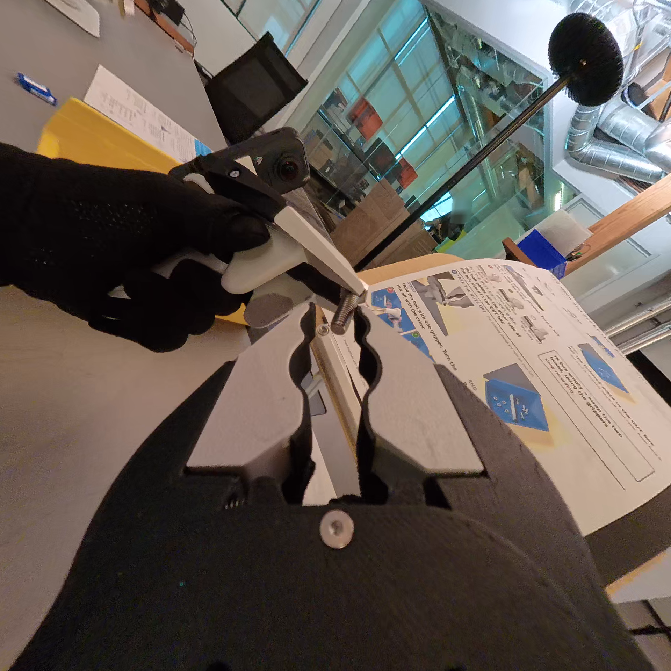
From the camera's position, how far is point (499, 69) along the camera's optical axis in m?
3.495

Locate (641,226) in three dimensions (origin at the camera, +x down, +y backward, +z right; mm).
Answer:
(-749, -1930, 2097)

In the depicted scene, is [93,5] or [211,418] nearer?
[211,418]

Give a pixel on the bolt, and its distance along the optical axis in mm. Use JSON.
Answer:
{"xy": [343, 314], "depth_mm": 154}

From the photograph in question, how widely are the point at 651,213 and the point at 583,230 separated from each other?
1.274 meters

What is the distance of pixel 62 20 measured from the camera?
0.650 meters

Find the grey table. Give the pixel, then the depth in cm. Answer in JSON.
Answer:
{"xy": [72, 417], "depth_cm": 24.4}

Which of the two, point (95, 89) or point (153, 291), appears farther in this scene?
point (95, 89)

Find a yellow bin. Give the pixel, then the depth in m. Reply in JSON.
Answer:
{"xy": [91, 141], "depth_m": 0.362}

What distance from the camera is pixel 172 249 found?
0.169 m

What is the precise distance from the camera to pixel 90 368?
27.5 cm

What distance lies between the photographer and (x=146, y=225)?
0.156 m

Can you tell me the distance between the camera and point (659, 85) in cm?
280.8

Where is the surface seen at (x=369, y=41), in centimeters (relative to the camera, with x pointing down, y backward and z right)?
(-422.7, -405.1, 48.5)

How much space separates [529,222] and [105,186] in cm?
534.1

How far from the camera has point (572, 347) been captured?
32.3 cm

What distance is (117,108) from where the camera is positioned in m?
0.605

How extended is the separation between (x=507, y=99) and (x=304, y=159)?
5396mm

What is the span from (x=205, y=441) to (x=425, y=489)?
53 mm

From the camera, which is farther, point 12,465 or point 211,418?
point 12,465
